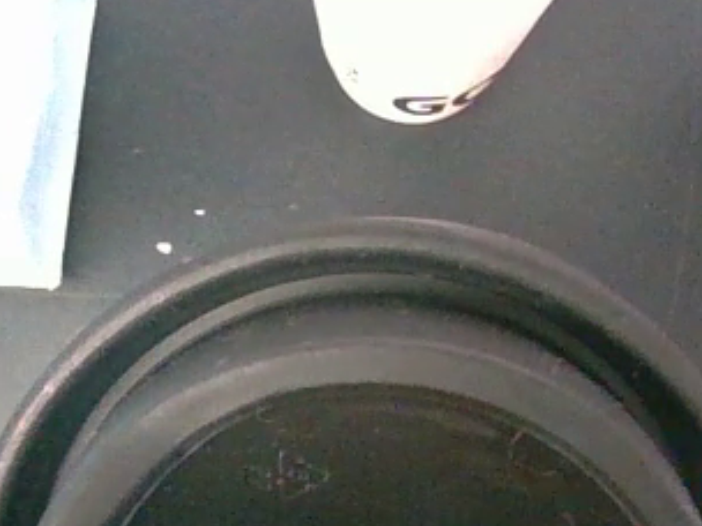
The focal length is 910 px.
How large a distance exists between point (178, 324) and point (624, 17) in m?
0.290

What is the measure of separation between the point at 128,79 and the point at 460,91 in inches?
4.68

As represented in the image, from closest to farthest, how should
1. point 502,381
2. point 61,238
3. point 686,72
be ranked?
1. point 502,381
2. point 61,238
3. point 686,72

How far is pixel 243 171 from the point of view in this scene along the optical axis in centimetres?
32.3

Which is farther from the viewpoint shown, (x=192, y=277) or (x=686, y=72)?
(x=686, y=72)

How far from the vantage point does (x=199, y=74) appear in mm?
330

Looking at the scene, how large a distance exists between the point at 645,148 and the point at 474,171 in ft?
0.206

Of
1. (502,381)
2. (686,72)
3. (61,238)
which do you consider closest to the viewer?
(502,381)

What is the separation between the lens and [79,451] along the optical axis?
0.305ft

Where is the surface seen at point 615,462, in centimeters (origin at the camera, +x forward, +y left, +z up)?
(8.3, -2.5, -1.9)

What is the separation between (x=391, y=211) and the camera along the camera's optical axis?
32.2cm

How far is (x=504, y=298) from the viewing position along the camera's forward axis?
3.68 inches

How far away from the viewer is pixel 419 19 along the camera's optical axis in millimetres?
236

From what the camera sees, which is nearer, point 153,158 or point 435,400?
point 435,400

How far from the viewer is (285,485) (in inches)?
3.42

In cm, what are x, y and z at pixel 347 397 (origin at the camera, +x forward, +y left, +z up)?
(8.4, 0.0, -1.3)

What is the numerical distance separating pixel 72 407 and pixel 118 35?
26.2 centimetres

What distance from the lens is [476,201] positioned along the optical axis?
32.3 centimetres

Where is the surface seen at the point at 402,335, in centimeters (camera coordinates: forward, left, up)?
(8.3, -0.5, -0.7)

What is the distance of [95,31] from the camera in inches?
13.09

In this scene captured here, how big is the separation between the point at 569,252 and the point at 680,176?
50 mm

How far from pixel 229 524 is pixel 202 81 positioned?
0.262 meters

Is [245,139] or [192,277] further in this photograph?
[245,139]
